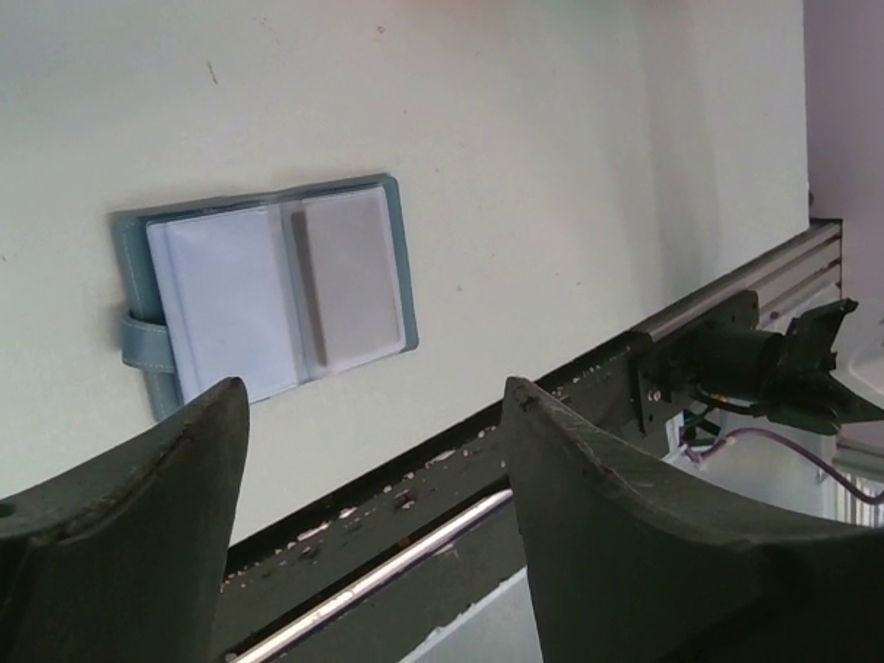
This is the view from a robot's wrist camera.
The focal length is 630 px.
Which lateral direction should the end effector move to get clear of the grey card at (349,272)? right
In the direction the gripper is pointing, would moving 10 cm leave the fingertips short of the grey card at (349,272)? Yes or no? yes
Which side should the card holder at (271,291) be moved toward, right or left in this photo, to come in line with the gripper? right
